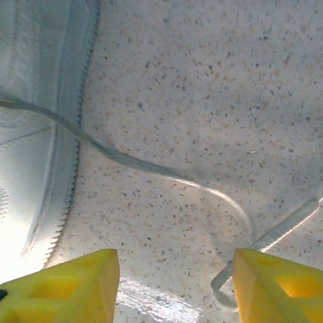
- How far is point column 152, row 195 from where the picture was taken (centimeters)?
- I'd estimate 19.7 cm.
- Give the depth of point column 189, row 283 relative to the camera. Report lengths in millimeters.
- 188 mm.
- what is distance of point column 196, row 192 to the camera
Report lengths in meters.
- I'd say 0.190 m.
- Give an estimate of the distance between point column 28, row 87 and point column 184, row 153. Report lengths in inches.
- 4.3 in
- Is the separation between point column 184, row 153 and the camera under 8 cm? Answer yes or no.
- no
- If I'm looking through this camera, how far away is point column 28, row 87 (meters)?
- 0.160 m from the camera.
